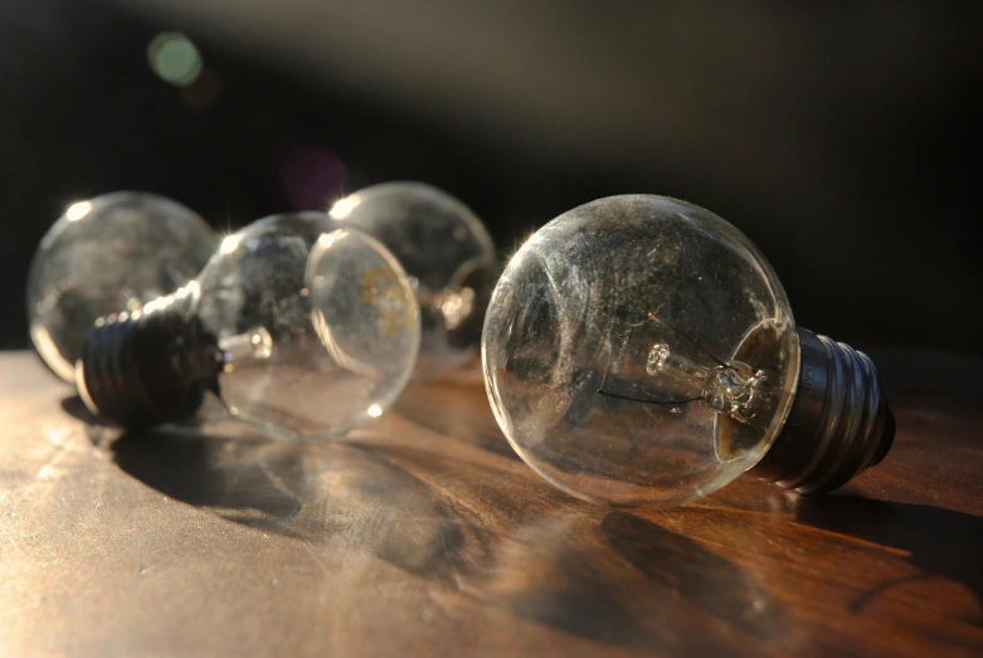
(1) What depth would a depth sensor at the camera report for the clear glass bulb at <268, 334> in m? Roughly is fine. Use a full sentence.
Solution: The depth of the clear glass bulb at <268, 334> is 0.33 m.
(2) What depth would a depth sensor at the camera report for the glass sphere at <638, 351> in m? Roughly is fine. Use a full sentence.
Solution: The depth of the glass sphere at <638, 351> is 0.27 m.
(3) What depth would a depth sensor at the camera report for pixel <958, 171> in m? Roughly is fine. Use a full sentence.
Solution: The depth of pixel <958, 171> is 0.49 m.
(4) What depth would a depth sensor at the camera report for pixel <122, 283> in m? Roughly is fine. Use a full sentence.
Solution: The depth of pixel <122, 283> is 0.42 m.
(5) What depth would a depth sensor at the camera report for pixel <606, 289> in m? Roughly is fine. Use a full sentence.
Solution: The depth of pixel <606, 289> is 0.27 m.
